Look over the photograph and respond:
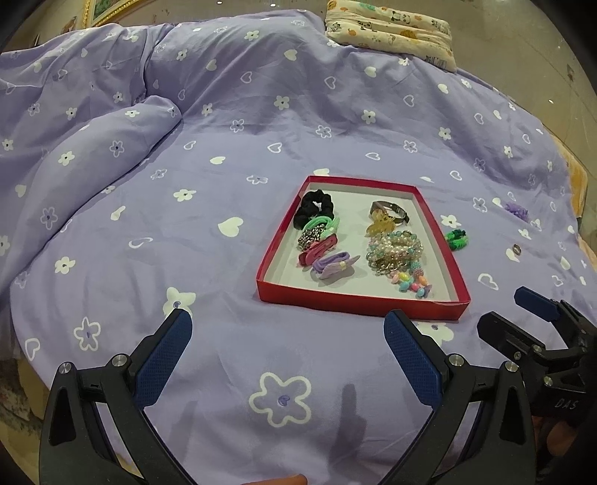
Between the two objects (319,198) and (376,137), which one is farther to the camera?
(376,137)

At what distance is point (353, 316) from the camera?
0.191 metres

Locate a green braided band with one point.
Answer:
(456, 243)

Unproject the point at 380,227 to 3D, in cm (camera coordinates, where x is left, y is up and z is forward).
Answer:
(-12.6, 2.4, 29.7)

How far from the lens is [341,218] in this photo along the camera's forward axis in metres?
0.349

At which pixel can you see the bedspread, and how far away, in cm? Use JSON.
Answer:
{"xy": [223, 149], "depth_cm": 54.0}

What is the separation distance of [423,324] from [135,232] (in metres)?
0.396

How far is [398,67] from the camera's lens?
1.584 feet

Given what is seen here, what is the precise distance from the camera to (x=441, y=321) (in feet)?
0.571

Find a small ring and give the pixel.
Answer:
[516, 249]

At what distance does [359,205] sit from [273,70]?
46.5 cm

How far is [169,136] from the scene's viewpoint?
0.600 m

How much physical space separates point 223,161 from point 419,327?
50.4 centimetres

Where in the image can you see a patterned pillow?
(392,33)

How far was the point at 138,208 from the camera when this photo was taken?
0.360m

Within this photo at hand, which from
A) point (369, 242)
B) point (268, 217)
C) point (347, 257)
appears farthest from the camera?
point (268, 217)

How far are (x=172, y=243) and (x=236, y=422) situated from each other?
240mm

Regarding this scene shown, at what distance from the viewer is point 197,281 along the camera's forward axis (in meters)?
0.236

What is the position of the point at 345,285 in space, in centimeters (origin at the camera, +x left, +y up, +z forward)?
(-6.2, -4.2, 23.9)

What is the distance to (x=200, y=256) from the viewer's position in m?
0.270

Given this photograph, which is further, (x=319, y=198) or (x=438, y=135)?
(x=438, y=135)

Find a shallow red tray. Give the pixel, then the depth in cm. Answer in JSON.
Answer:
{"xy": [358, 300], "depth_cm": 19.0}
